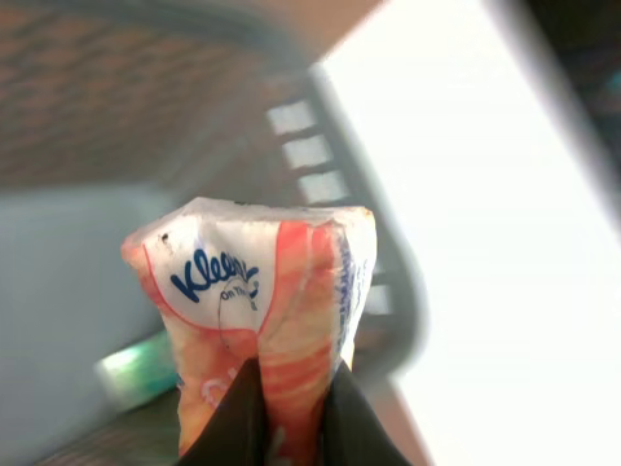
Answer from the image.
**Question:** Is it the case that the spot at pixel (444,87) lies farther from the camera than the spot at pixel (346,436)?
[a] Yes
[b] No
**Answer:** [a] Yes

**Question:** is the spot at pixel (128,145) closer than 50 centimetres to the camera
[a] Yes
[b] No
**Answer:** [a] Yes

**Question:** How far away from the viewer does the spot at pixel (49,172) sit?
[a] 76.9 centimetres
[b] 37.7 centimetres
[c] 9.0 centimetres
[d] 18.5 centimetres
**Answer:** [b] 37.7 centimetres

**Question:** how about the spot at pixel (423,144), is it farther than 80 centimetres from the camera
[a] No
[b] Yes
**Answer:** [a] No

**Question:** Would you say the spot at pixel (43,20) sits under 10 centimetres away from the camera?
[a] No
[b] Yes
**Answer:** [a] No

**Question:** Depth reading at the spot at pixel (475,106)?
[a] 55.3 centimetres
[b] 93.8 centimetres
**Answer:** [a] 55.3 centimetres

